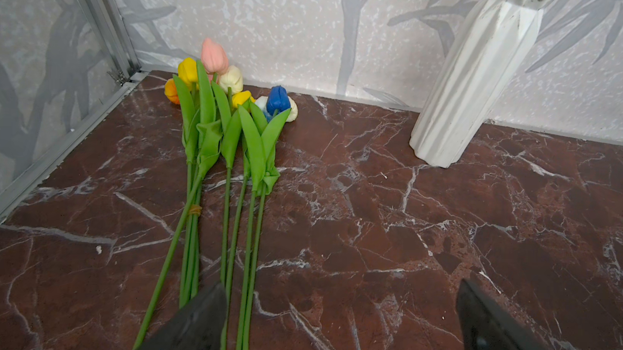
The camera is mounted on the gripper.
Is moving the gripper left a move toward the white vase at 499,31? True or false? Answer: False.
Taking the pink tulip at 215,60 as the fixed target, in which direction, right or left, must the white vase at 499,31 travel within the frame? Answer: left
